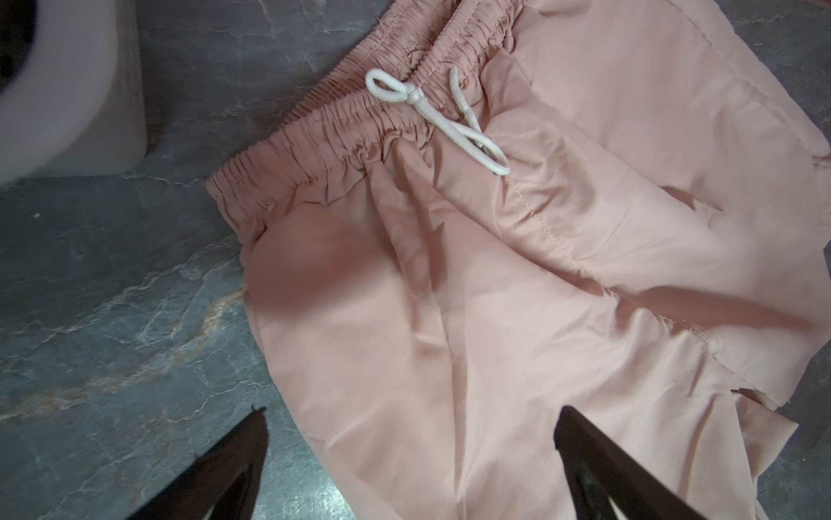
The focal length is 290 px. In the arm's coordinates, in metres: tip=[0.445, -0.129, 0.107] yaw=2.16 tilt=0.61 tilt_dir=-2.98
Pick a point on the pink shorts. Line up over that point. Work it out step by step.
Pink shorts: at (613, 282)
Where the gripper would land: (373, 369)
Error right in the picture ~ 0.198 m
Error up in the picture ~ 0.043 m
Picture right, in the arm's axes = (cos(yaw), sin(yaw)) = (cos(2.16), sin(2.16)) = (-0.556, 0.831)
Picture up, in the arm's axes = (-sin(yaw), cos(yaw)) = (-0.831, -0.556)
Move = error right * picture right + error up * picture up = 0.198 * (-0.556, 0.831) + 0.043 * (-0.831, -0.556) = (-0.146, 0.141) m
New position = tip + move = (0.445, -0.129) + (-0.146, 0.141) = (0.299, 0.012) m
Length of the move = sqrt((-0.146)**2 + 0.141**2) = 0.203 m
Lined up to begin with (within 0.02 m)? 0.203 >= 0.02, so no
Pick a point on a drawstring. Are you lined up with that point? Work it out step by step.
Drawstring: at (468, 136)
Where the gripper would land: (373, 369)
Error right in the picture ~ 0.055 m
Error up in the picture ~ 0.126 m
Picture right, in the arm's axes = (cos(yaw), sin(yaw)) = (cos(2.16), sin(2.16)) = (-0.556, 0.831)
Picture up, in the arm's axes = (-sin(yaw), cos(yaw)) = (-0.831, -0.556)
Move = error right * picture right + error up * picture up = 0.055 * (-0.556, 0.831) + 0.126 * (-0.831, -0.556) = (-0.135, -0.024) m
New position = tip + move = (0.445, -0.129) + (-0.135, -0.024) = (0.310, -0.153) m
Length of the move = sqrt((-0.135)**2 + (-0.024)**2) = 0.137 m
Lined up (within 0.02 m)? 0.137 >= 0.02, so no
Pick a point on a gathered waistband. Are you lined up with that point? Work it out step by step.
Gathered waistband: at (333, 131)
Where the gripper would land: (373, 369)
Error right in the picture ~ -0.023 m
Error up in the picture ~ 0.124 m
Picture right, in the arm's axes = (cos(yaw), sin(yaw)) = (cos(2.16), sin(2.16)) = (-0.556, 0.831)
Picture up, in the arm's axes = (-sin(yaw), cos(yaw)) = (-0.831, -0.556)
Move = error right * picture right + error up * picture up = -0.023 * (-0.556, 0.831) + 0.124 * (-0.831, -0.556) = (-0.090, -0.088) m
New position = tip + move = (0.445, -0.129) + (-0.090, -0.088) = (0.355, -0.217) m
Length of the move = sqrt((-0.090)**2 + (-0.088)**2) = 0.126 m
Lined up (within 0.02 m)? 0.126 >= 0.02, so no
